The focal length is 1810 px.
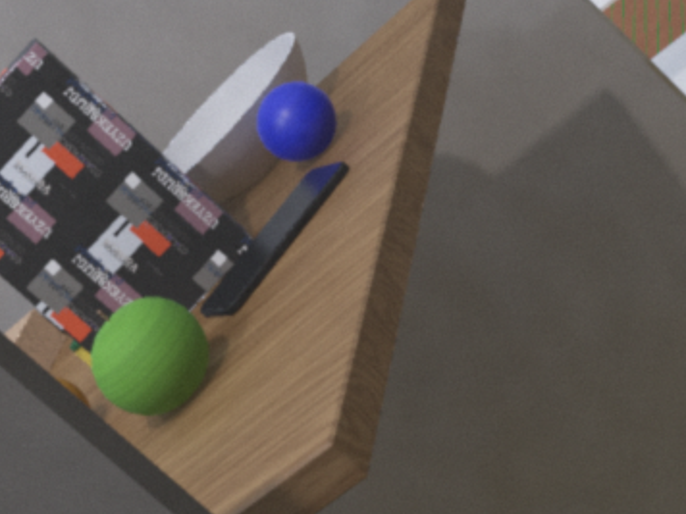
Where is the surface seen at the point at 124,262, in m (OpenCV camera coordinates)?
(-0.168, 0.004, 1.384)

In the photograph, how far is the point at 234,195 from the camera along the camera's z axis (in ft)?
5.109

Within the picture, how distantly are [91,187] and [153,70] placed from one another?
1.700 ft

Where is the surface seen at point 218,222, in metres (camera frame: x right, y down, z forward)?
(-0.095, -0.027, 1.392)

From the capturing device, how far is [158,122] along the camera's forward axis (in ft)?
6.222

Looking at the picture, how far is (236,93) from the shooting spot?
165.3 cm

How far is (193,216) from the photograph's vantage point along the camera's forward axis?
138.8 cm

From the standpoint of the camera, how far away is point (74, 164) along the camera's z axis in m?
1.362

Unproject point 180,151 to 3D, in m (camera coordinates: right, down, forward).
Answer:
(-0.148, -0.097, 1.645)

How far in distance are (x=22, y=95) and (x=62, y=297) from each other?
0.521 ft

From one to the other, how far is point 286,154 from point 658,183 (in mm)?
565

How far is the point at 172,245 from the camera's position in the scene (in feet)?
4.557

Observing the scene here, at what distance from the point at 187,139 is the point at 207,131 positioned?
0.063 ft

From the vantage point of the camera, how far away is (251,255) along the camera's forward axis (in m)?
1.347

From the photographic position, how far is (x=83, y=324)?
138.8 centimetres

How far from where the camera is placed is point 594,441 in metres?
2.024
